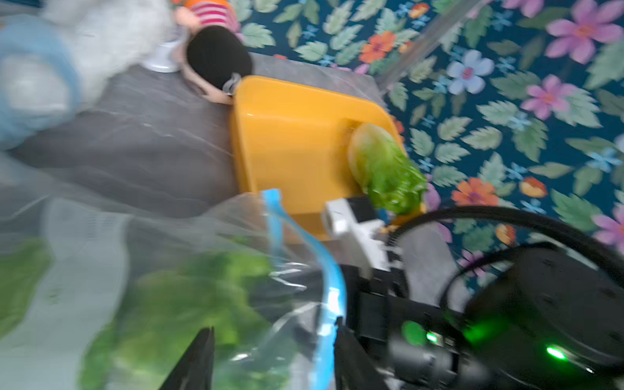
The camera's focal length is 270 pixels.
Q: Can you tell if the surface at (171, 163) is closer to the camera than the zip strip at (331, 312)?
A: No
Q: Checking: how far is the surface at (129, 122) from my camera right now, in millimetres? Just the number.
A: 332
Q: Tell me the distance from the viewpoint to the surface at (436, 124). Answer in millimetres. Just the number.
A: 712
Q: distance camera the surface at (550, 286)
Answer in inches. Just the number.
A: 6.2
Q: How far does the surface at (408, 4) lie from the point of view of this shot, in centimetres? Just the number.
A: 60.5
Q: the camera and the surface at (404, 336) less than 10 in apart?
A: Yes
